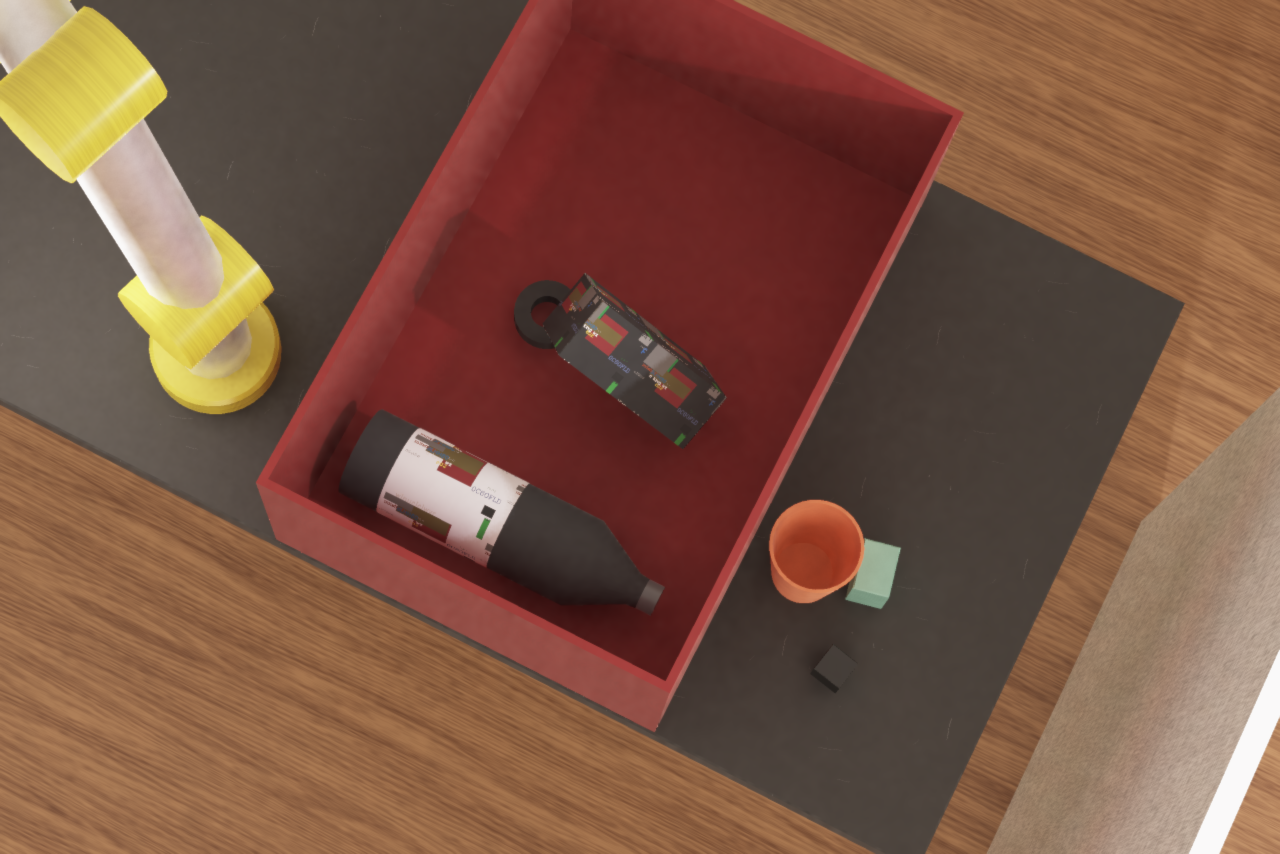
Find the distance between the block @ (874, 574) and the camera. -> Around 246 cm
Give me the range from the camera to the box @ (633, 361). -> Around 241 cm
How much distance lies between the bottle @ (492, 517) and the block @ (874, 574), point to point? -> Around 36 cm
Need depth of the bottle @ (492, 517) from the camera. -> Around 241 cm
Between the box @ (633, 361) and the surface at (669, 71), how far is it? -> Around 36 cm
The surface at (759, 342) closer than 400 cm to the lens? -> Yes
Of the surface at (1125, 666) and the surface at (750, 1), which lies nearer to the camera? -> The surface at (1125, 666)
